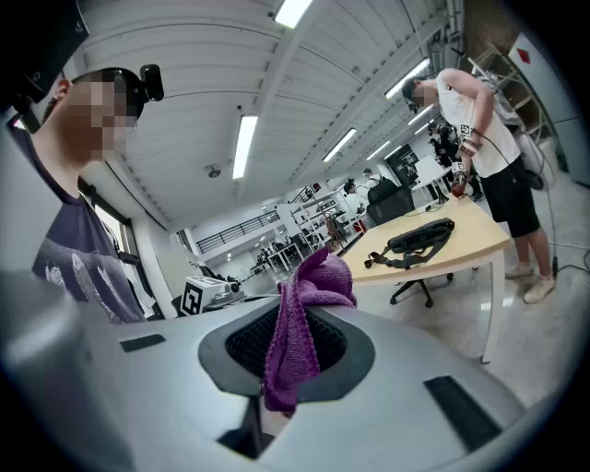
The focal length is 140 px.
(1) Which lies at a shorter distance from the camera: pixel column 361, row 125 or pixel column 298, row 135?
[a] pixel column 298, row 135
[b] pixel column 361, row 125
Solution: [a] pixel column 298, row 135
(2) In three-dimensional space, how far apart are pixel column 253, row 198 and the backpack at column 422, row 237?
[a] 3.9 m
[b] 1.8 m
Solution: [a] 3.9 m
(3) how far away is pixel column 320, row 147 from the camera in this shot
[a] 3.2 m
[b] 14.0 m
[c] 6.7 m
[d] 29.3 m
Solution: [a] 3.2 m
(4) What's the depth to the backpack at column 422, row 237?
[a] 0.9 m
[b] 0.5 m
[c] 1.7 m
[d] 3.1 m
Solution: [b] 0.5 m
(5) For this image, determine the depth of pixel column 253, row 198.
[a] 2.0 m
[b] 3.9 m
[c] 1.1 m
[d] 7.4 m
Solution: [b] 3.9 m
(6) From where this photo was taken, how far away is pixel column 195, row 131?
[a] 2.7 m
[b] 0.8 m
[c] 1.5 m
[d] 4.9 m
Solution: [c] 1.5 m
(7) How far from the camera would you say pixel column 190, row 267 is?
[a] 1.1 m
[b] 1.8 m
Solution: [b] 1.8 m
